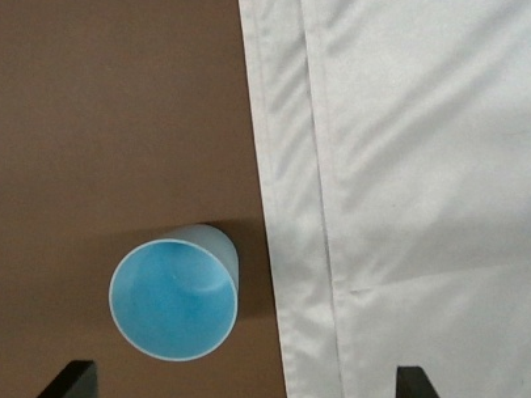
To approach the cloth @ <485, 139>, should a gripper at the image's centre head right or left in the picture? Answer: right
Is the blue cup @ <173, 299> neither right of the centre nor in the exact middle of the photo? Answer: yes
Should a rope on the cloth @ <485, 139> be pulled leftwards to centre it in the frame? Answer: yes
